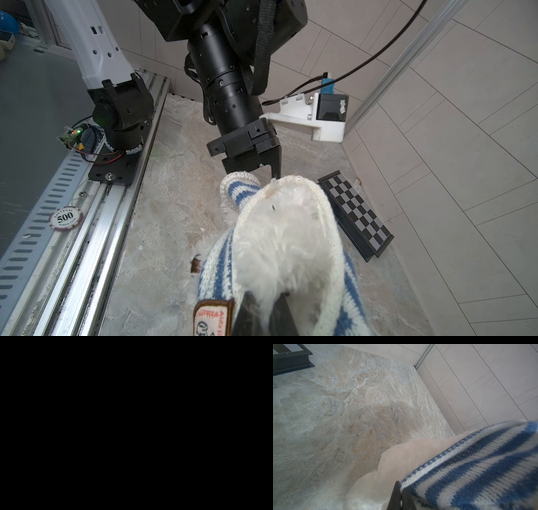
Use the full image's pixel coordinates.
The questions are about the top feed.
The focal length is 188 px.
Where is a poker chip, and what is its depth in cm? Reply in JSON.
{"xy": [65, 218], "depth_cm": 30.8}
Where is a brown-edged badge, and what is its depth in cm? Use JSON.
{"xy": [212, 317], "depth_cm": 8.3}
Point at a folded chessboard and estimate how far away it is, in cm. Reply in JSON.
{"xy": [357, 212], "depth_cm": 56.2}
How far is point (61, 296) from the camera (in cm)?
26.5
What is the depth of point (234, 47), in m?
0.182
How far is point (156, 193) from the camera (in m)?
0.399
